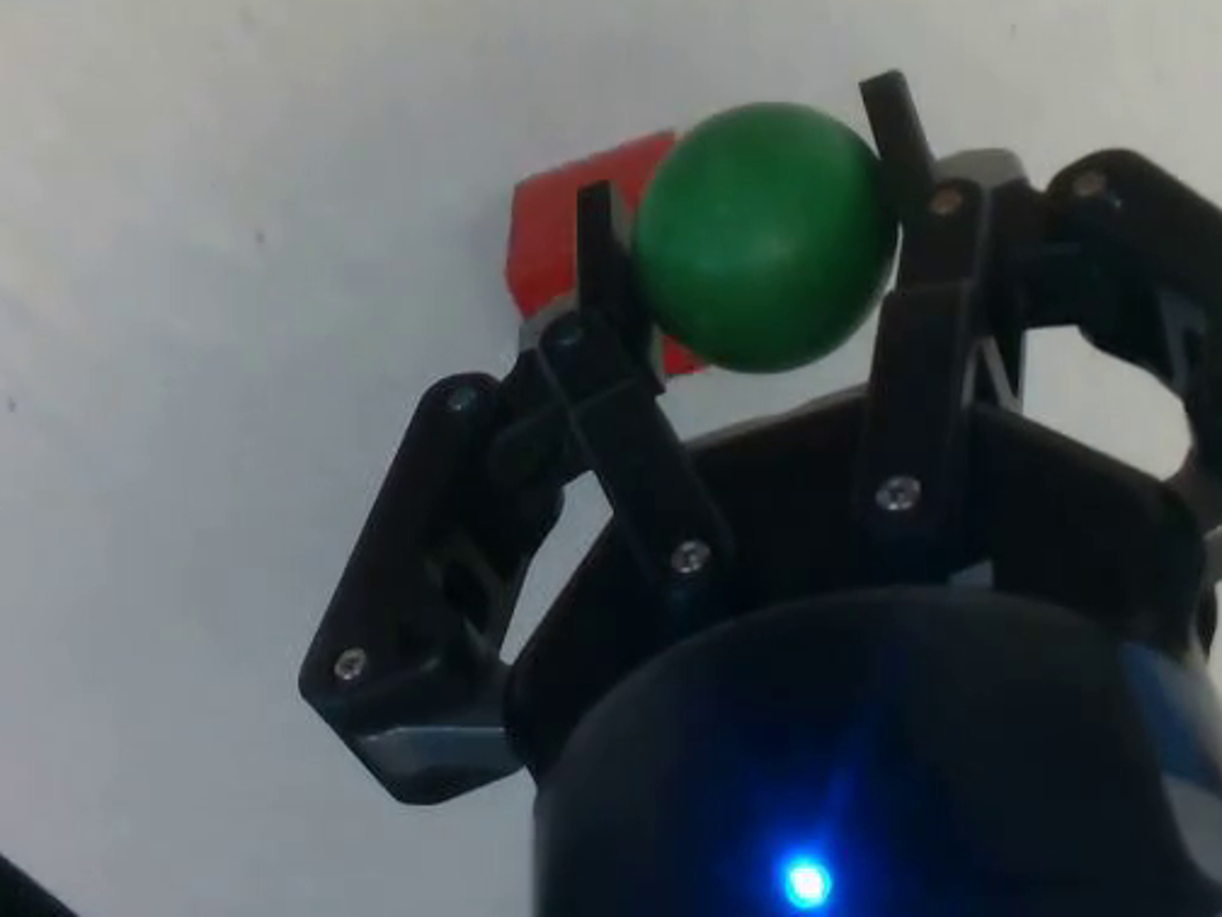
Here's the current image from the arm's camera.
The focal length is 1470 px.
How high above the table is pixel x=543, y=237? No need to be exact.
3cm
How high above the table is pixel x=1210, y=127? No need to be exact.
0cm
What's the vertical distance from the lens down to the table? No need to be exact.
37cm
